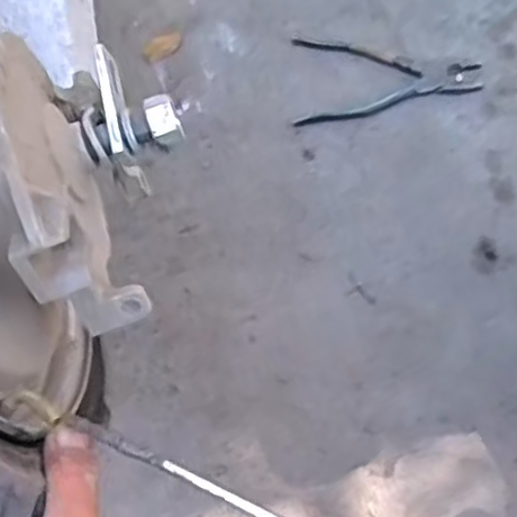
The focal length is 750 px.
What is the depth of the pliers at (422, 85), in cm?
76.1
